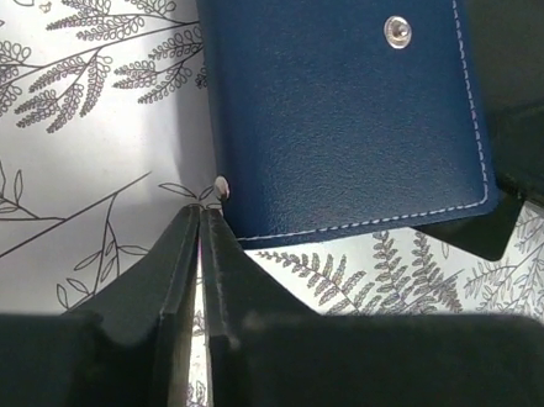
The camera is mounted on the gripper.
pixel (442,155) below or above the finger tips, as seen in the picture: above
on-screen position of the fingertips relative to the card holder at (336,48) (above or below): below
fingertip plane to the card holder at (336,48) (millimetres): 28
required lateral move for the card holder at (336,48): right
